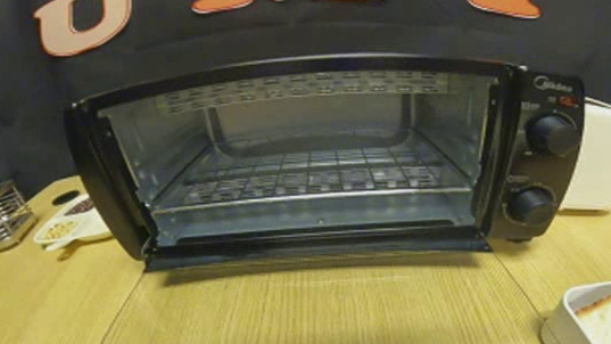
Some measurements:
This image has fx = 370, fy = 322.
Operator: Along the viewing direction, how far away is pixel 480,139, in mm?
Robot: 264 millimeters
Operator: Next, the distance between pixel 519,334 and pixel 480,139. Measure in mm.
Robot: 168 millimeters
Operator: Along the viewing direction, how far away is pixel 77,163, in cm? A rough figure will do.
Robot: 27 centimeters
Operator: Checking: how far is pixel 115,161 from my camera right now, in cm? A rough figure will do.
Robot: 28 centimeters
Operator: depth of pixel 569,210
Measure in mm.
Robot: 356 millimeters
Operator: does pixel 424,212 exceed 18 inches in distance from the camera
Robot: No
